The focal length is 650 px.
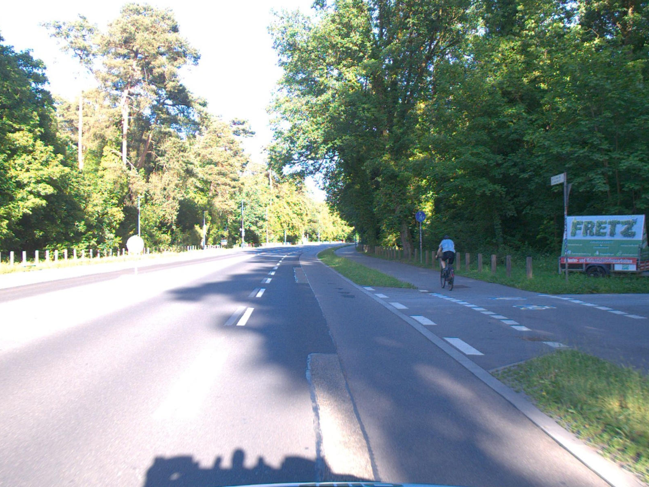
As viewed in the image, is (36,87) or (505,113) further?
(36,87)

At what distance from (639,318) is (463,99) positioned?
18.9m

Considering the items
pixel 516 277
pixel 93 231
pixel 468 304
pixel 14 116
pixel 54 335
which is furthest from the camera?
pixel 93 231

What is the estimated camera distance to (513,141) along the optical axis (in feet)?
106

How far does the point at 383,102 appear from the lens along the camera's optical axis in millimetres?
42712

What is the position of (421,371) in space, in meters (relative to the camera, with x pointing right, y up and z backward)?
(1.17, -1.47, -7.92)

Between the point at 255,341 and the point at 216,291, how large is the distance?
9.89 meters

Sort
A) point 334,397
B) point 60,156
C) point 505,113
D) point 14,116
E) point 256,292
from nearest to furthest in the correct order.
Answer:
point 334,397
point 256,292
point 505,113
point 14,116
point 60,156

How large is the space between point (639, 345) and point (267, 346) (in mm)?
5580

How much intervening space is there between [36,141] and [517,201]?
28.2 meters

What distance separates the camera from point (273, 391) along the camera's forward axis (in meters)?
6.76

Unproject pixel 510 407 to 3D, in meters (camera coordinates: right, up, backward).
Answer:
(1.76, -1.48, -6.24)

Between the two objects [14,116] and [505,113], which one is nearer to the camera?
[505,113]

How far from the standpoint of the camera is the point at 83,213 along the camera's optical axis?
4815 centimetres

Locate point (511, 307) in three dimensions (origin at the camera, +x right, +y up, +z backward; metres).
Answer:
(4.21, -1.39, -14.83)

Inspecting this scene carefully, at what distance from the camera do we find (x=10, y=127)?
38.3m

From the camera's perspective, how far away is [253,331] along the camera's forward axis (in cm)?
1101

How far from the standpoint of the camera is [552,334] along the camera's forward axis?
1120 centimetres

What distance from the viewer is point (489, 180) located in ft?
99.7

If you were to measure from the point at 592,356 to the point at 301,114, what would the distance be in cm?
4090

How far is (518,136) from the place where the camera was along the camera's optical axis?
28.8 metres

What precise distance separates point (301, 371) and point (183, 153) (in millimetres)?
58849

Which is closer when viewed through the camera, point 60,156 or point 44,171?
point 44,171
